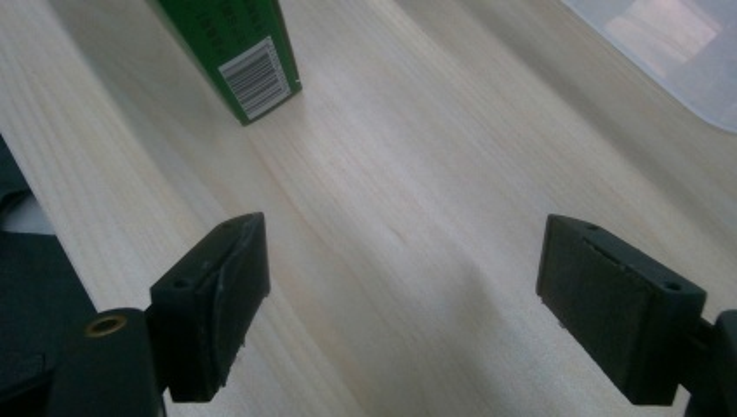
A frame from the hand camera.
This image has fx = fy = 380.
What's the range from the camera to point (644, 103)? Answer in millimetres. About 151 millimetres
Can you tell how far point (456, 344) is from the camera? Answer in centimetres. About 12.1 centimetres
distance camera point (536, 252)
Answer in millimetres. About 131 millimetres
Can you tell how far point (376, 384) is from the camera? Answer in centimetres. About 11.6 centimetres
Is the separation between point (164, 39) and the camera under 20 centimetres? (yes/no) Yes
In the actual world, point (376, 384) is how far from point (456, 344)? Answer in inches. About 1.1 inches
